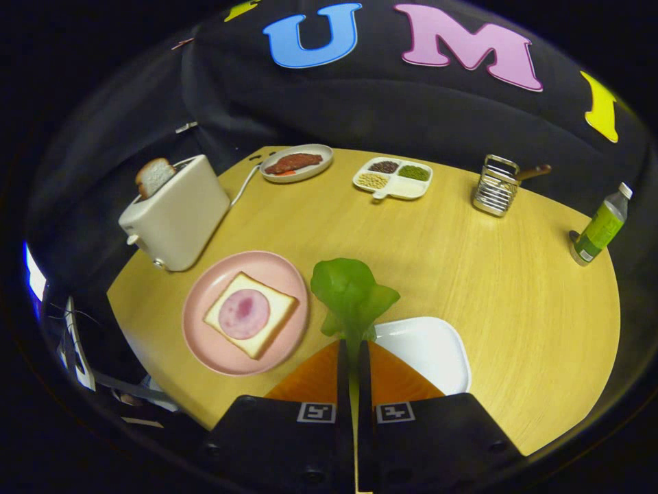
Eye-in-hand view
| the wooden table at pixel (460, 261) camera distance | 29.0 cm |
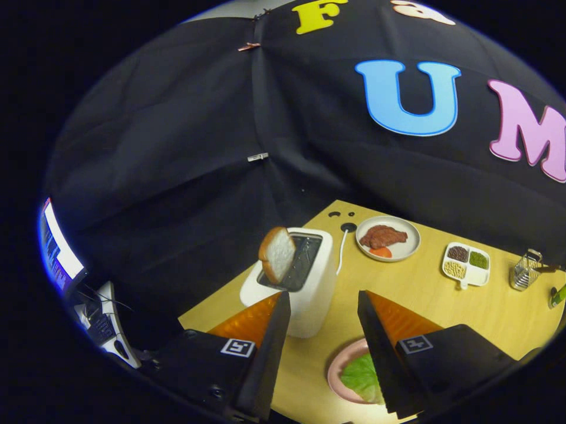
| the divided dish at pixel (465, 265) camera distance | 31.3 cm |
